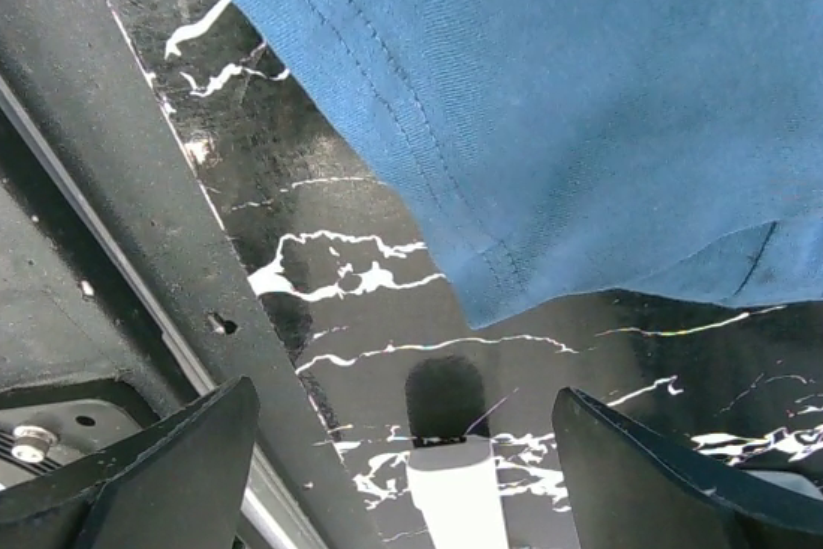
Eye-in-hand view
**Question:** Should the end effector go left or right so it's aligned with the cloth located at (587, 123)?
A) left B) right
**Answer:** B

